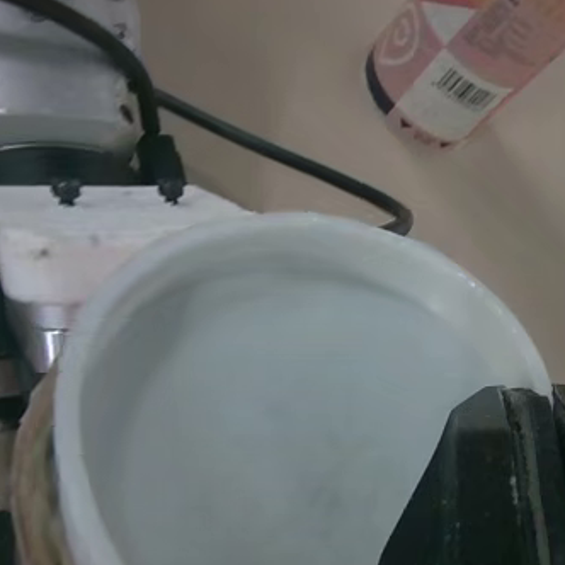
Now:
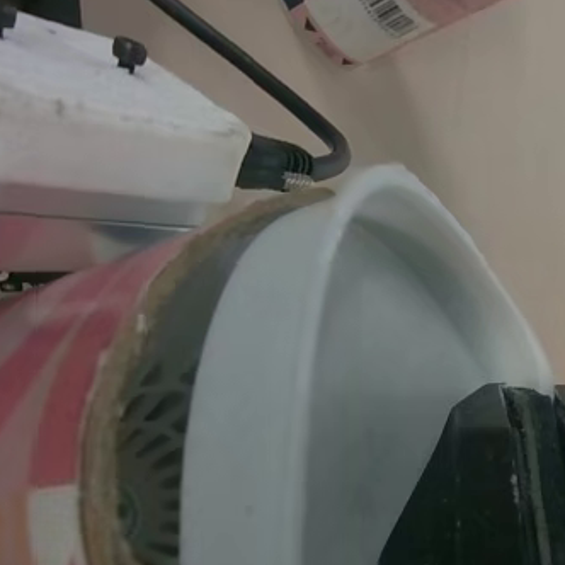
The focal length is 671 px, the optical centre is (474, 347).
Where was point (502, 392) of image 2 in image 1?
on the gripper
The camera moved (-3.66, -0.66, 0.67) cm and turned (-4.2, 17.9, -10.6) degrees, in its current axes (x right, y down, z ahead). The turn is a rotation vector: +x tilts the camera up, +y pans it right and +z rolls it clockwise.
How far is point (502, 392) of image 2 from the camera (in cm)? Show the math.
In image 1: it moves with the camera, so can't triangulate
Depth by eye ≈ 8.8 cm
